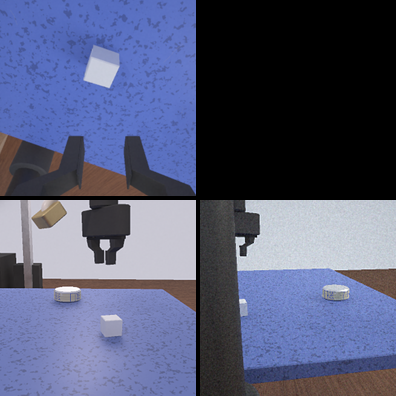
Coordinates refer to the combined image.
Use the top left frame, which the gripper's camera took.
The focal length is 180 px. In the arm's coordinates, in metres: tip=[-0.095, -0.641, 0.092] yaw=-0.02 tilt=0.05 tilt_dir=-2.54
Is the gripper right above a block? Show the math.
Block: at (101, 66)
Going straight down, the gripper lands at: (108, 65)
Gap right in the picture ≈ -0.008 m
Gap up in the picture ≈ -0.003 m
Picture right, in the arm's axes = (cos(yaw), sin(yaw)) = (cos(-0.02), sin(-0.02)) = (1.000, -0.020)
Picture up, in the arm's axes = (-sin(yaw), cos(yaw)) = (0.020, 1.000)
Move = gap right × picture right + gap up × picture up = -0.008 × (1.000, -0.020) + (-0.003) × (0.020, 1.000) = (-0.008, -0.003) m
Target = tip + move = (-0.095, -0.641) + (-0.008, -0.003) = (-0.103, -0.644) m
Distance to move = √((-0.008)² + (-0.003)²) = 0.009 m
Lined up (within 0.02 m)? 0.009 < 0.02, so yes
